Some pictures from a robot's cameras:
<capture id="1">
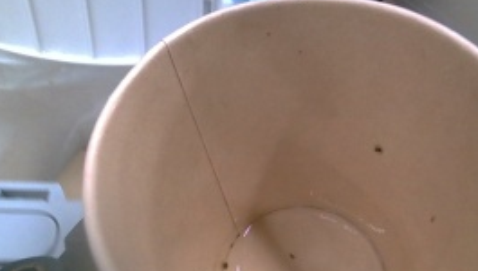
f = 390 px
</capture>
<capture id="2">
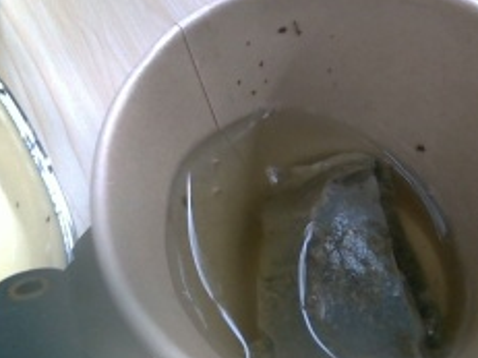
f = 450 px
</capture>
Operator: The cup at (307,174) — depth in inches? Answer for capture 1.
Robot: 6.3 inches
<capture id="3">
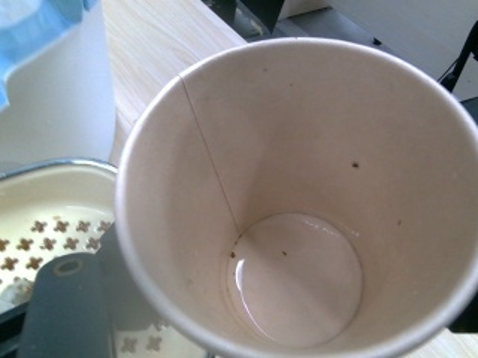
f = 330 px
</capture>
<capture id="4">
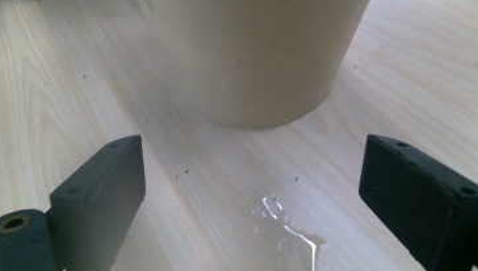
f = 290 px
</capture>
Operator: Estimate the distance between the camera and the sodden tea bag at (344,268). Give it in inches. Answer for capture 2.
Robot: 3.5 inches
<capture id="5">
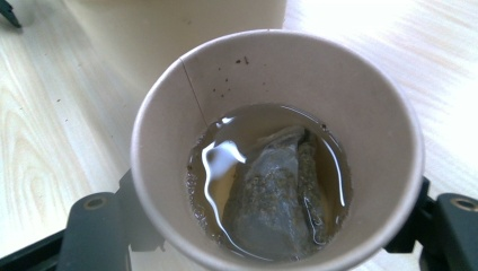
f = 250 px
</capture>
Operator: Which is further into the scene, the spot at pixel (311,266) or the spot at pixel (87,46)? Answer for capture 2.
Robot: the spot at pixel (87,46)
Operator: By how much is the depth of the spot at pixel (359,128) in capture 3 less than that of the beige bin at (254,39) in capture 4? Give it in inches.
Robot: 0.9 inches
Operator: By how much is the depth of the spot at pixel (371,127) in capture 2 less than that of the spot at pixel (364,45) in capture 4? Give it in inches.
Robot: 5.1 inches
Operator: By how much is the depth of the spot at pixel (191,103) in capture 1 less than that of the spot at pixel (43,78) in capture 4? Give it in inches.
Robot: 5.7 inches
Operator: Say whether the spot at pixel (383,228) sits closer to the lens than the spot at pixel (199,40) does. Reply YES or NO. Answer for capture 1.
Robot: NO
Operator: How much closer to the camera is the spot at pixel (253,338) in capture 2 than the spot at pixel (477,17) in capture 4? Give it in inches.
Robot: 6.4 inches
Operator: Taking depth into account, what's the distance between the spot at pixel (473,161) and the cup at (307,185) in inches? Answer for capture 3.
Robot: 3.7 inches
